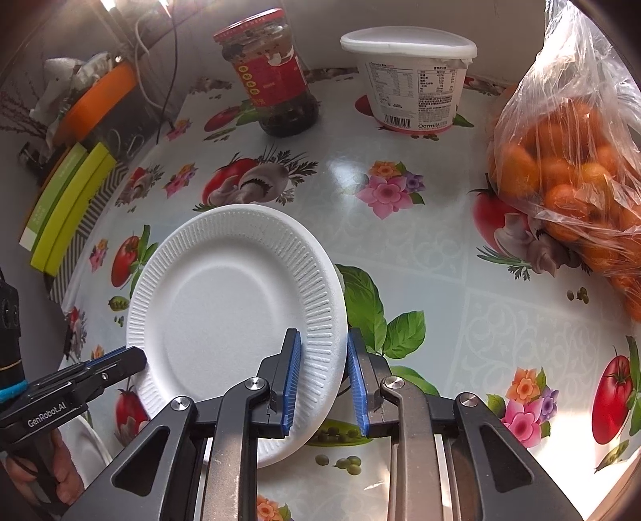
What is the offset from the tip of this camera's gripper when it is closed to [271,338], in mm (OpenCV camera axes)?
(-28, 1, 6)

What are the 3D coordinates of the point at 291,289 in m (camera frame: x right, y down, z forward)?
(-0.016, 0.010, 0.139)

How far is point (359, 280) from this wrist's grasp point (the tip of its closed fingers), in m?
0.042

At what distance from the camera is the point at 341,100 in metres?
0.238

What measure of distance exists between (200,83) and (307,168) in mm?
374

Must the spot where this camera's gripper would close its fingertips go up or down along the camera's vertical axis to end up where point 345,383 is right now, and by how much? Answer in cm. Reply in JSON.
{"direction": "down", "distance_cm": 2.4}

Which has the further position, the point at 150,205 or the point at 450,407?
the point at 150,205

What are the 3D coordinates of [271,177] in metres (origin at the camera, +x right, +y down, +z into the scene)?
(-0.043, -0.084, 0.205)

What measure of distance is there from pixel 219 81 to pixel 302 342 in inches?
19.33

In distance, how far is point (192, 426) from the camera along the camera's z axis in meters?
0.060

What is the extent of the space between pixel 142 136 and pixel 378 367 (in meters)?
0.651

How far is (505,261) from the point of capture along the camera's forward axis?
12.4cm

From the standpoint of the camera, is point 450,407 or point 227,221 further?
point 227,221

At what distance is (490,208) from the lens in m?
0.140

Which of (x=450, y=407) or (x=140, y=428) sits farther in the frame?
(x=140, y=428)

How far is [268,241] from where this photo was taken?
0.155 meters

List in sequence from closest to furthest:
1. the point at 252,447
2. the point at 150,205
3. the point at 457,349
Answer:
the point at 252,447 < the point at 457,349 < the point at 150,205

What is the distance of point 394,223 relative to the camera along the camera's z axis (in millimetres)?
155

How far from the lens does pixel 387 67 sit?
0.435 feet

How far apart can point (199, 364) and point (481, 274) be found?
0.624 ft

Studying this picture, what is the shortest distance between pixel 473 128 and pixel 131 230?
41.4cm

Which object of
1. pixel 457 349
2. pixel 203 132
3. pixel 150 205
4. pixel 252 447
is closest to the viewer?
pixel 252 447

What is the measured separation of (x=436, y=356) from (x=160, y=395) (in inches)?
7.32

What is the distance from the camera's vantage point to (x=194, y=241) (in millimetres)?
178

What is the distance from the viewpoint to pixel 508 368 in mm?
100

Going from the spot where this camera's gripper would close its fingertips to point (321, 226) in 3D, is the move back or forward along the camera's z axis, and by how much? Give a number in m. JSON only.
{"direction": "forward", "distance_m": 0.039}

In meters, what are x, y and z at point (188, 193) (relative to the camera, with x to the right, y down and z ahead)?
(-0.146, -0.088, 0.236)
